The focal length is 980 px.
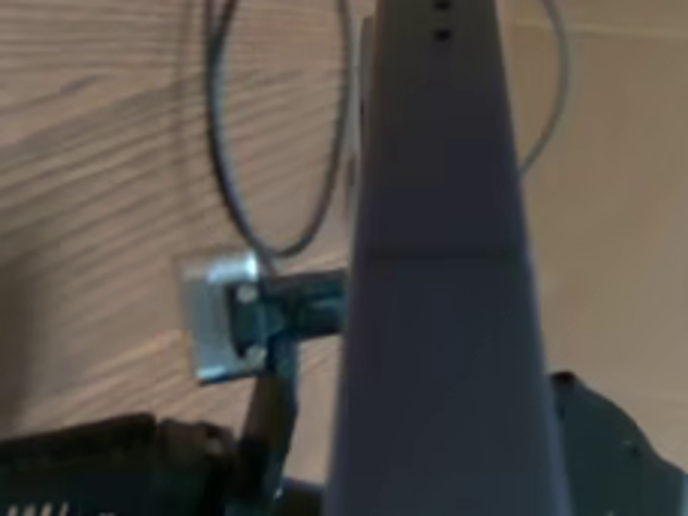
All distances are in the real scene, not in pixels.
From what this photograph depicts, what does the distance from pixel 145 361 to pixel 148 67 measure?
131mm

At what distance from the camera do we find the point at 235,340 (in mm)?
304

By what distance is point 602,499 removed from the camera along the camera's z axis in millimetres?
272

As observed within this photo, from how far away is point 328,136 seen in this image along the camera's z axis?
619 mm

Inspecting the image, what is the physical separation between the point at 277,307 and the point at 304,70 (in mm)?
293

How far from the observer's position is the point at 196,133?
47.1 cm

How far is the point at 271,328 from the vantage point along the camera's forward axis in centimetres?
30.7

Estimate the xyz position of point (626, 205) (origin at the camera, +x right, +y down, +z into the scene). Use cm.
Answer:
(29.6, -5.5, 99.6)

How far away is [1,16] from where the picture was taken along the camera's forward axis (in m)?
0.34

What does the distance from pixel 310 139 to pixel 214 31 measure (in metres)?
0.13

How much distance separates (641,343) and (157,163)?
27.84 inches

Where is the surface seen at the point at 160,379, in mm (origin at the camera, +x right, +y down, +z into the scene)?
(-84, 57, 468)

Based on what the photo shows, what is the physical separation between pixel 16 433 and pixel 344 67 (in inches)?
13.13

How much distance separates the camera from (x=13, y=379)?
37.3cm

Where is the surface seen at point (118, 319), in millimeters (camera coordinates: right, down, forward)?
(-95, 26, 430)

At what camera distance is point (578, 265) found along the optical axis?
1.02 metres

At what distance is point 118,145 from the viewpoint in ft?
1.36
